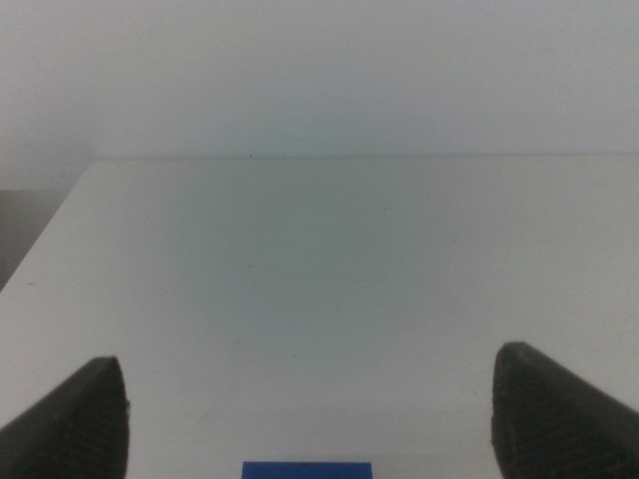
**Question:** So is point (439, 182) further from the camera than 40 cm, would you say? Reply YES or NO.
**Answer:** YES

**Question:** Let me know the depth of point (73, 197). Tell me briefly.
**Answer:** Maybe 56.3 cm.

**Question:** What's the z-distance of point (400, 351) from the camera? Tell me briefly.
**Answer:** Somewhere near 37.6 cm.

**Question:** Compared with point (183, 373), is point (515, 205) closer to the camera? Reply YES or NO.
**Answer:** NO

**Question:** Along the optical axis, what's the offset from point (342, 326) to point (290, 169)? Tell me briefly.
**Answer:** Point (290, 169) sits 22.3 cm further back.

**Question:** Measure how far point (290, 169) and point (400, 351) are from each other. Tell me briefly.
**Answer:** I get 29.2 cm.

